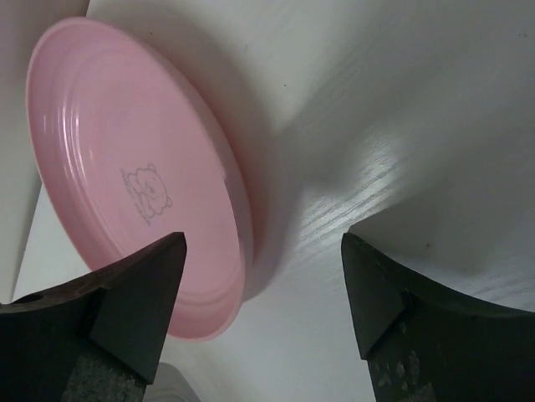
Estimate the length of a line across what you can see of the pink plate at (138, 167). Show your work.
Actual size ~ 17.8 cm
Opposite edges: (63, 20), (219, 333)
Size in pixels = sqrt((219 - 63)**2 + (333 - 20)**2) = 350 px
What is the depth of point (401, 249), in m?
0.132
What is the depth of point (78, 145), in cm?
22.5
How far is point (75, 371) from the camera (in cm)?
7.0
